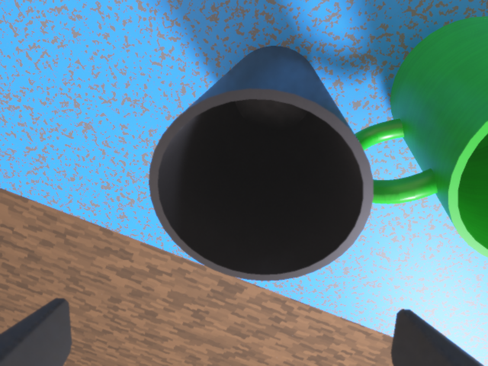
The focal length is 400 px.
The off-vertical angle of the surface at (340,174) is 6 deg.
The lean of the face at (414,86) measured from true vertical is 0 deg.
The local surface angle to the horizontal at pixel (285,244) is 84 deg.
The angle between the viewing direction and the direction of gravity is 31 deg.
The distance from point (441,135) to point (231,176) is 0.090m.
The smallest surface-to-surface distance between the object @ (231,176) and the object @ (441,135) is 0.006m.
